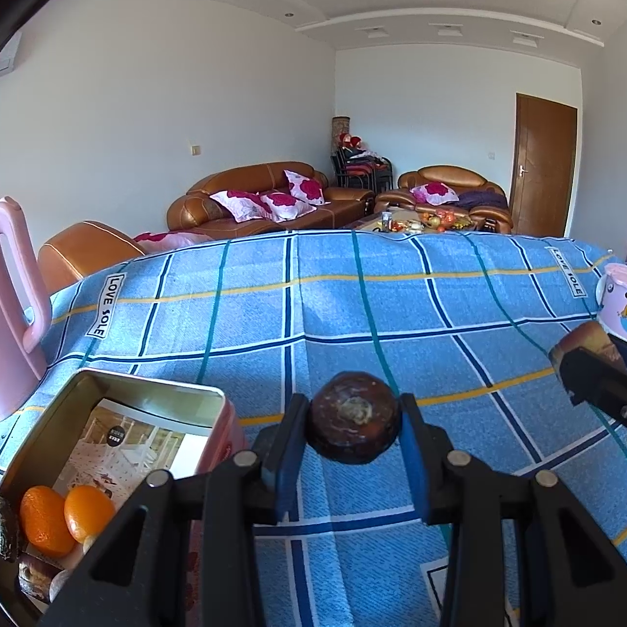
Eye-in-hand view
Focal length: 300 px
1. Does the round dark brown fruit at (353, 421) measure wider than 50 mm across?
Nope.
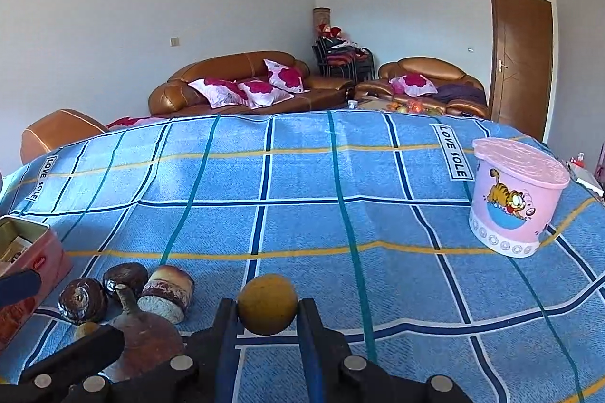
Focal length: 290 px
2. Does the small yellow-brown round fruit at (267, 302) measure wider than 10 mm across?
Yep.
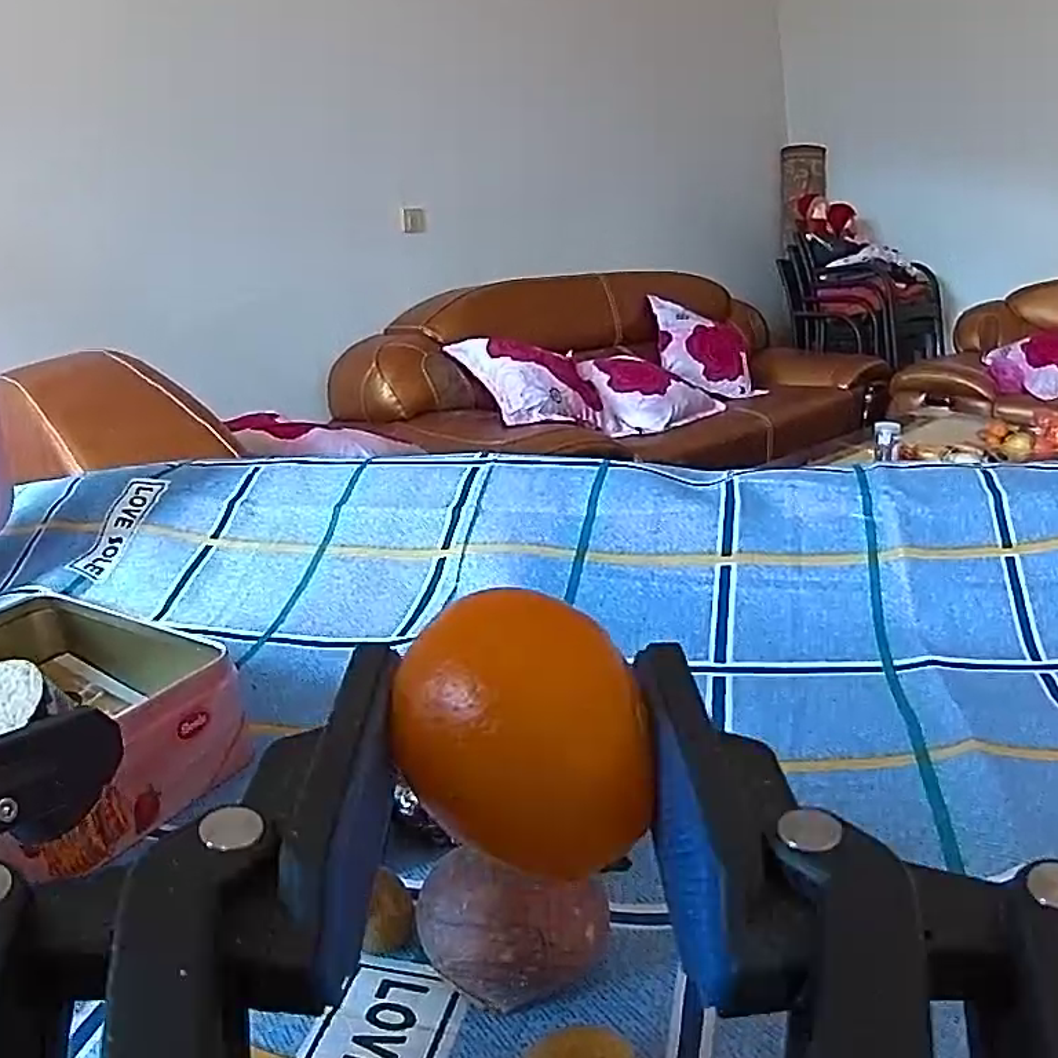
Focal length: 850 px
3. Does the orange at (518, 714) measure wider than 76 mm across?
Nope.
